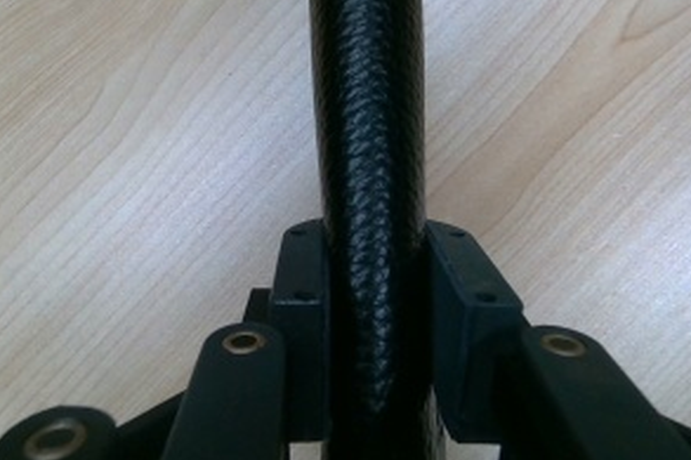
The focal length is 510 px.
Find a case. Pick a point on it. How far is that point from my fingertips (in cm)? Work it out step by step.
Where the fingertips would meet: at (367, 267), depth ≈ 11.4 cm
Case: at (366, 128), depth ≈ 9.4 cm
Ahead = object depth − fingertip depth = 9.4 − 11.4 = -2.0 cm
Right of the fingertips ≈ -0.2 cm
Down from the fingertips ≈ -2.7 cm
Distance = √(ahead² + right² + down²) = √((-2.0)² + (-0.2)² + (-2.7)²) = 3.4 cm
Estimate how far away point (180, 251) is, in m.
0.18
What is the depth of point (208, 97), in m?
0.19
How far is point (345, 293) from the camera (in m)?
0.09
